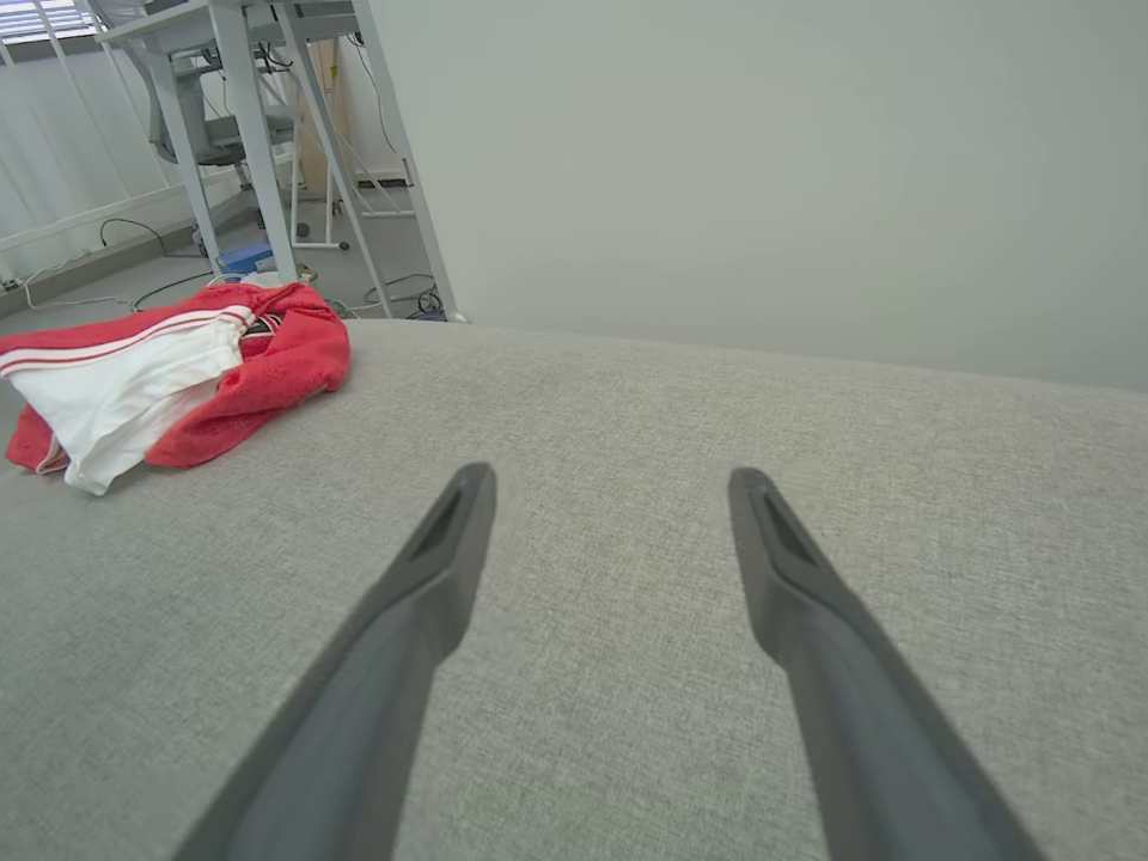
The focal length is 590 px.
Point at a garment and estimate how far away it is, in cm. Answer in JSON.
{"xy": [153, 386], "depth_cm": 36.5}
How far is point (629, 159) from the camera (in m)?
0.601
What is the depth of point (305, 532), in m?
0.292
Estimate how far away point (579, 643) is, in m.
0.214
